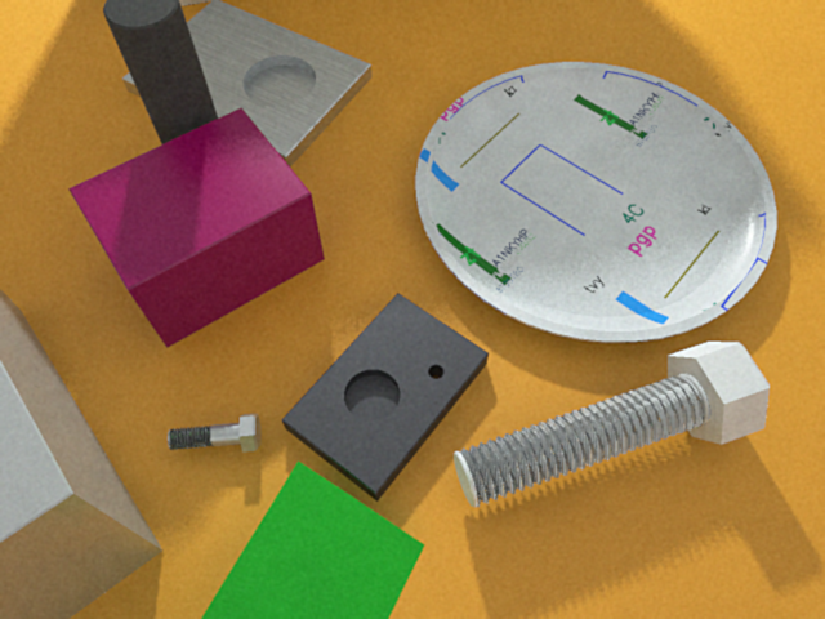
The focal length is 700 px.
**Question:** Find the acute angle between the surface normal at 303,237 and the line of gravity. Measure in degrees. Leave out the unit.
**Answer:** 90

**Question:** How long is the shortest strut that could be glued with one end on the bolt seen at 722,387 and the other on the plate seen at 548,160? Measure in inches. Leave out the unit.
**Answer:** 0.4

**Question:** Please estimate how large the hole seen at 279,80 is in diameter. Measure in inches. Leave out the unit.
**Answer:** 1.4

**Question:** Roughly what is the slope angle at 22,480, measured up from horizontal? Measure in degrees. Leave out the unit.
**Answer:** 0

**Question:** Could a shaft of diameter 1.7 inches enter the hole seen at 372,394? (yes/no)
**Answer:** no

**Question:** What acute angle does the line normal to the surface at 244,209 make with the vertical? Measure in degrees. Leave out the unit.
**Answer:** 0

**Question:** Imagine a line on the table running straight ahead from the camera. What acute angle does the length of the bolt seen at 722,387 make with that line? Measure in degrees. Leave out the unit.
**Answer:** 71

